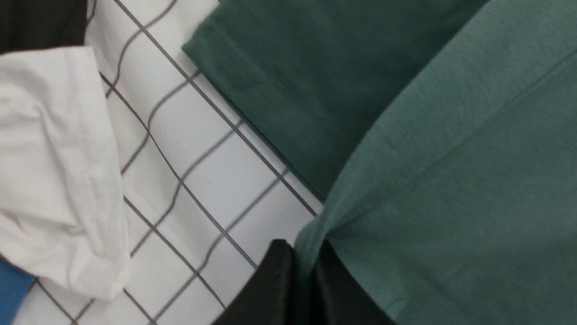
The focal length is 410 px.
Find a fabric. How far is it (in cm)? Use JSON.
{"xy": [63, 218], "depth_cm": 26.7}
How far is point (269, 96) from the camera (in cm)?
24.5
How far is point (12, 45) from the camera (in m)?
0.243
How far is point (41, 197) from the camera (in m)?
0.261
